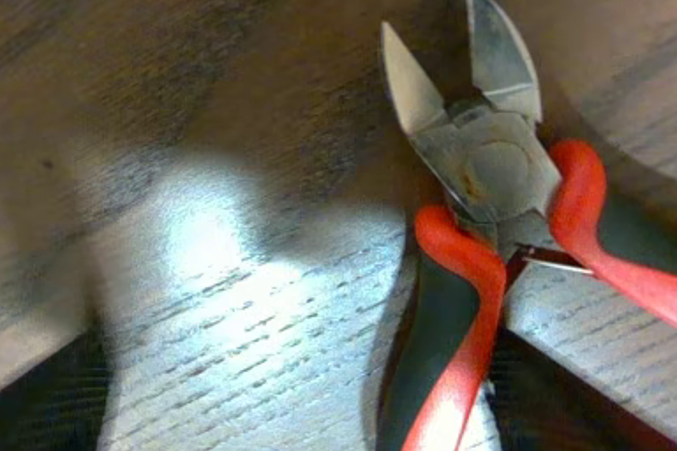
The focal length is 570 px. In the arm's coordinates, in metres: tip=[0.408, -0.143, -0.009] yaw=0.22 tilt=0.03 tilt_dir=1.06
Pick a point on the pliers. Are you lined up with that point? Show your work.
Pliers: pixel (533, 210)
Spot straight below the gripper: (292, 368)
Offset right in the picture ≈ 0.030 m
Offset up in the picture ≈ 0.035 m
Picture right, in the arm's axes = (cos(yaw), sin(yaw)) = (cos(0.22), sin(0.22)) = (0.976, 0.218)
Picture up, in the arm's axes = (-sin(yaw), cos(yaw)) = (-0.218, 0.976)
Move = offset right × picture right + offset up × picture up = 0.030 × (0.976, 0.218) + 0.035 × (-0.218, 0.976) = (0.022, 0.041) m
Goal = tip + move = (0.408, -0.143) + (0.022, 0.041) = (0.430, -0.102) m
Length of the move = √(0.022² + 0.041²) = 0.047 m
Lined up (within 0.02 m)? 0.047 ≥ 0.02, so no
